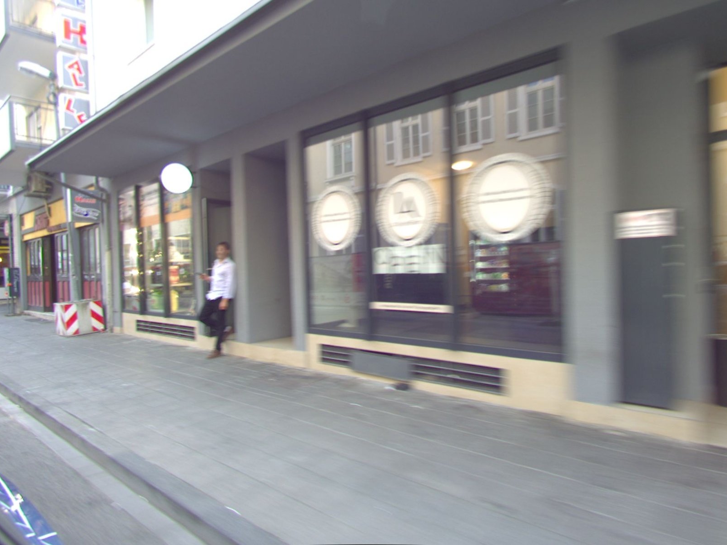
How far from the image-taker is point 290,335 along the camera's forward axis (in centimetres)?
757

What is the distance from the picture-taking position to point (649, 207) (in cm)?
385

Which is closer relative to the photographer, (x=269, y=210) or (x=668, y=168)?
(x=668, y=168)

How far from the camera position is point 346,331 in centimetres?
653

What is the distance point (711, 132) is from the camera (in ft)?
12.3

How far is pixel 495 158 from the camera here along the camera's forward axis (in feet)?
14.0

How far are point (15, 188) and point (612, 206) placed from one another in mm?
20002

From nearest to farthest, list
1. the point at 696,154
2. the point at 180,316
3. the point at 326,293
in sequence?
the point at 696,154
the point at 326,293
the point at 180,316

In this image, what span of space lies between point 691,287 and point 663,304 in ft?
1.17

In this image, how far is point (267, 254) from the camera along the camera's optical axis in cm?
726

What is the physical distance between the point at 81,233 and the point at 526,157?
41.9 ft

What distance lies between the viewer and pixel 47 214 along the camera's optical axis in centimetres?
1435

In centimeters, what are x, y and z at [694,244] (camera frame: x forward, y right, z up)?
(360, 265, 22)

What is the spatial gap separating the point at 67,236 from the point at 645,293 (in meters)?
14.9

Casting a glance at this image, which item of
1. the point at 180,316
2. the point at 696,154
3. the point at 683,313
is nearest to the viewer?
the point at 683,313

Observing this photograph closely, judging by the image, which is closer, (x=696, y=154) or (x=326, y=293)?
(x=696, y=154)

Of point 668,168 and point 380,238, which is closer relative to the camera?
point 668,168

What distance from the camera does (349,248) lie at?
5.62 meters

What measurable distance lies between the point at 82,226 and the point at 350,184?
9.22 metres

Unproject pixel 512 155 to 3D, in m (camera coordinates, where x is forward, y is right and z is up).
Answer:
(4.17, 1.37, 1.05)

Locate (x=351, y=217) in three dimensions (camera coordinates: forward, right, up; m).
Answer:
(5.56, -0.15, 0.65)

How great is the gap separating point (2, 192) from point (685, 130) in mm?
21297

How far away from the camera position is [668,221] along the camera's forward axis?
343 centimetres
